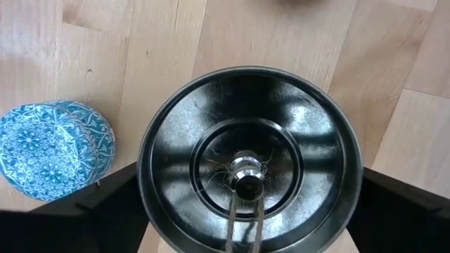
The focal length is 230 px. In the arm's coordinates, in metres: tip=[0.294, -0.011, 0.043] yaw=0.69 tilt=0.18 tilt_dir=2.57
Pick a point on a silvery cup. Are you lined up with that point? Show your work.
Silvery cup: at (249, 160)
Going straight down, the gripper lands at: (245, 164)
Error right in the image ≈ 0.000 m
Error up in the image ≈ 0.012 m
Image right, in the arm's axes = (cos(yaw), sin(yaw)) = (cos(0.69), sin(0.69)) = (0.771, 0.637)
Image up, in the arm's axes = (-sin(yaw), cos(yaw)) = (-0.637, 0.771)
Move = error right × image right + error up × image up = 0.000 × (0.771, 0.637) + 0.012 × (-0.637, 0.771) = (-0.008, 0.009) m
Goal = tip + move = (0.294, -0.011) + (-0.008, 0.009) = (0.286, -0.002) m
Length of the move = √((-0.008)² + 0.009²) = 0.012 m
Lined up (within 0.02 m)? 0.012 < 0.02, so yes
